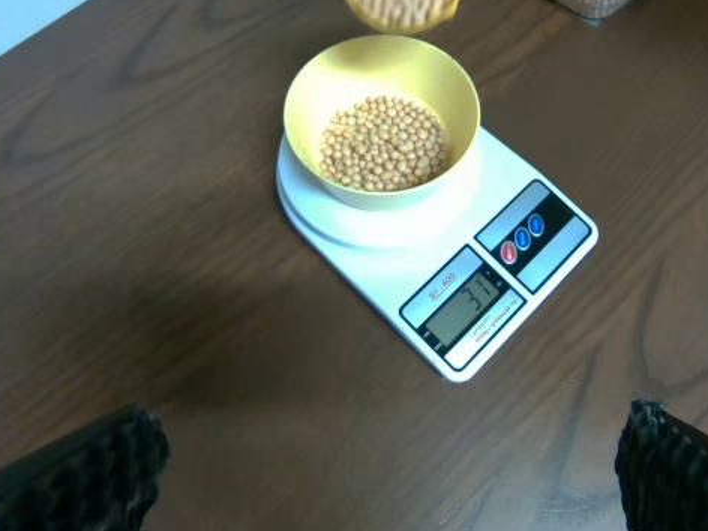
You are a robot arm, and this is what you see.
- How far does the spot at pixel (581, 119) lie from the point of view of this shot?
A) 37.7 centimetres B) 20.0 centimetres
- A
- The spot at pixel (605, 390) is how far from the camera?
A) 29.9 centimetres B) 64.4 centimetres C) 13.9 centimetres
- A
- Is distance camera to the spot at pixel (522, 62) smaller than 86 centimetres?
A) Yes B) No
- A
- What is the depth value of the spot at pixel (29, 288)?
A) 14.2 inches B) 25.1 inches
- A
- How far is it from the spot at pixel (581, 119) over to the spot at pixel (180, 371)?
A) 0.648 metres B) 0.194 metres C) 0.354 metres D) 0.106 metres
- C
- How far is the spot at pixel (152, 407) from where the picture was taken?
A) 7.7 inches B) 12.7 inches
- B
